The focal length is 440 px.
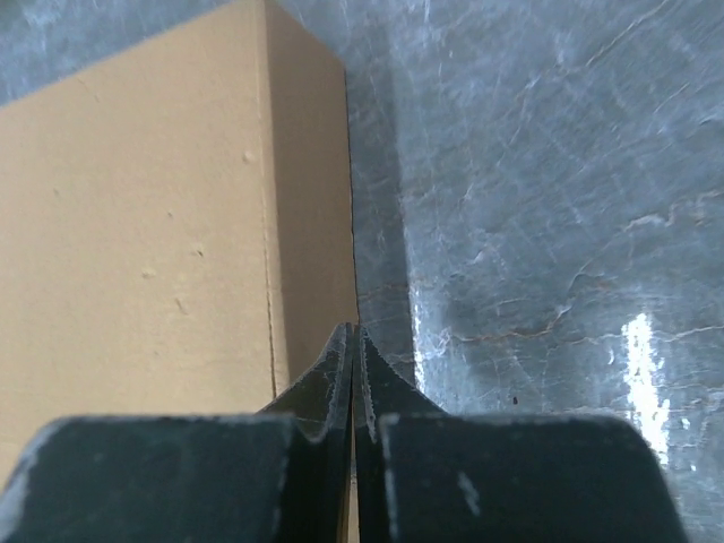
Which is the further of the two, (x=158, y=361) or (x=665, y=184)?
(x=158, y=361)

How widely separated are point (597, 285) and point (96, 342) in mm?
212

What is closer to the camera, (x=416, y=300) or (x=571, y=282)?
(x=571, y=282)

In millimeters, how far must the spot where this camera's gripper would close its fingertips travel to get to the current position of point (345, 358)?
38

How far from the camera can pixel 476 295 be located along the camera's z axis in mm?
183

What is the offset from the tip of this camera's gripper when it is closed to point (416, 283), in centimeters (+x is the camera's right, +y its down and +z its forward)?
(2.7, -1.6, 4.6)

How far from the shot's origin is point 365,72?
0.207 m

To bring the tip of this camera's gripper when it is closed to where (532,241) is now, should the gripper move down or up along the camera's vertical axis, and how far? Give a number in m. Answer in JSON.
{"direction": "up", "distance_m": 0.033}

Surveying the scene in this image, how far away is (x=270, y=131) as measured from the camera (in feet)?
0.519

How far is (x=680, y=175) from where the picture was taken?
5.99 inches

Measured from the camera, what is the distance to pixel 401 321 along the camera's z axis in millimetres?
198

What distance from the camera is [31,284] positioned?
0.735 ft

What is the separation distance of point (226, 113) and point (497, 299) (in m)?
0.128

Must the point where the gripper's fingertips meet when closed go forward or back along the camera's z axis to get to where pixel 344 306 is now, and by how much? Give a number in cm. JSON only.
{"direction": "forward", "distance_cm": 4.7}

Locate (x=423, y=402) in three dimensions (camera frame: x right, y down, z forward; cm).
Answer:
(1.2, 2.5, 8.5)

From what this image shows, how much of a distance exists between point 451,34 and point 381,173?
0.066 meters

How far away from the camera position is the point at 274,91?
16.0cm

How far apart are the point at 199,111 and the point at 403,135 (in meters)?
0.086

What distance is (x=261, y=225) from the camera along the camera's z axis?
0.157 metres

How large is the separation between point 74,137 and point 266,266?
0.129 meters

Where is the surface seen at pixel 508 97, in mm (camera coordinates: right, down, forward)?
(60, -71, 178)

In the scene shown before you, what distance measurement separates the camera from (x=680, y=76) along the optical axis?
153 mm

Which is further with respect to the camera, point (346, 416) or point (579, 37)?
point (579, 37)

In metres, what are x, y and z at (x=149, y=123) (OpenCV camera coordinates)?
(-0.088, -0.062, 0.183)

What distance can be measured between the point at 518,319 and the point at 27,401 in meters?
0.241
